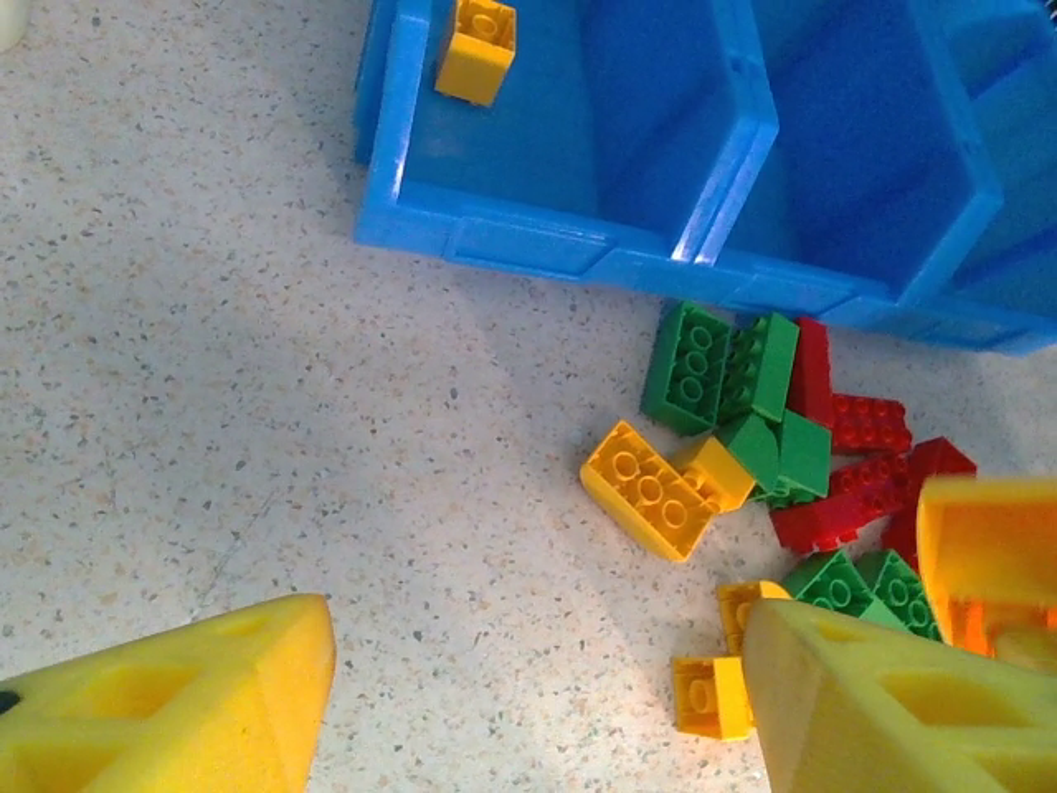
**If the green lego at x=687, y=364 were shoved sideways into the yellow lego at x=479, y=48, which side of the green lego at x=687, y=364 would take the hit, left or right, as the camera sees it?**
Left

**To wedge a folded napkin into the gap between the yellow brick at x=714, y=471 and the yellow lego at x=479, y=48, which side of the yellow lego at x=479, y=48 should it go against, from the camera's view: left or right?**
Right

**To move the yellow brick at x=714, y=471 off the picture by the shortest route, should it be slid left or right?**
Right

